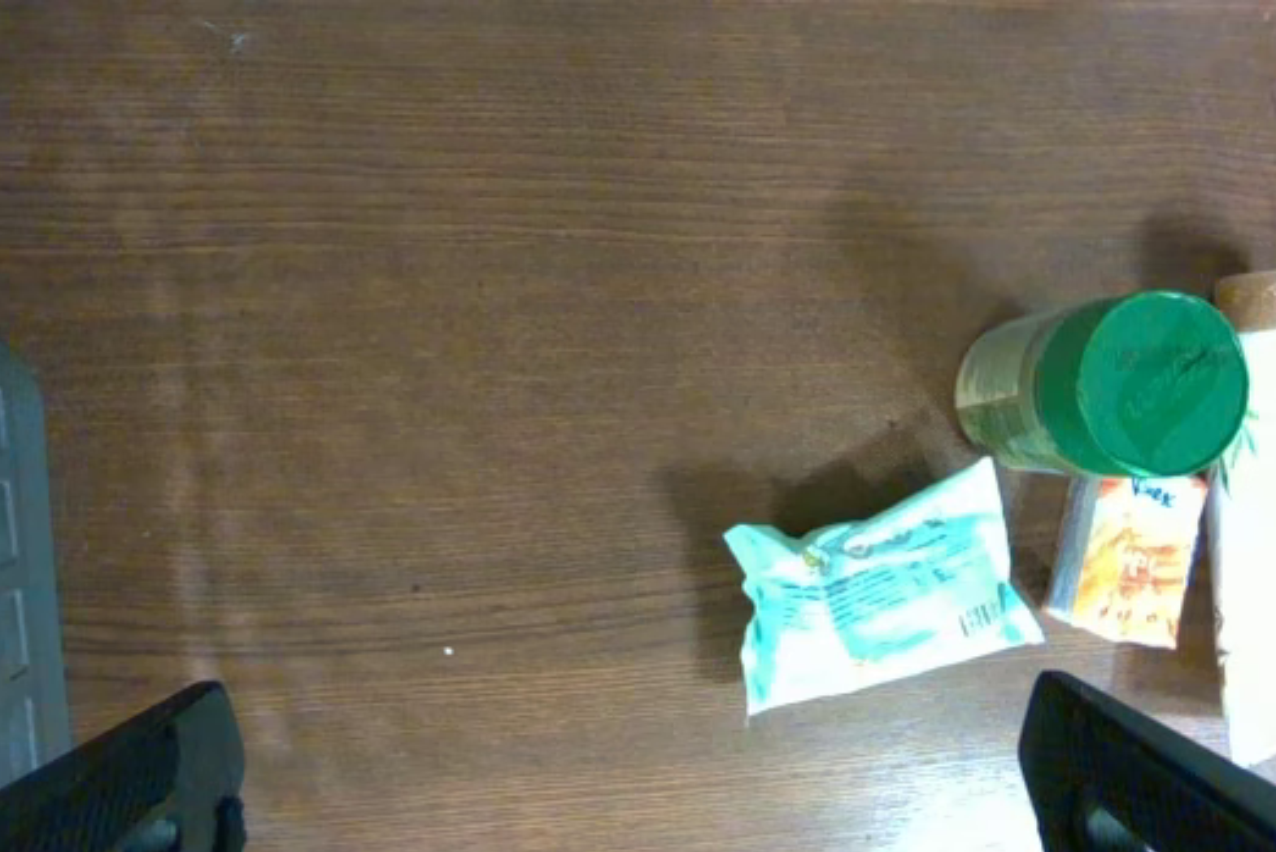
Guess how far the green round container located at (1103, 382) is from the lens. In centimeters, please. Approximately 27.0 centimeters
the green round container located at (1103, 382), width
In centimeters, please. Approximately 6.0 centimeters
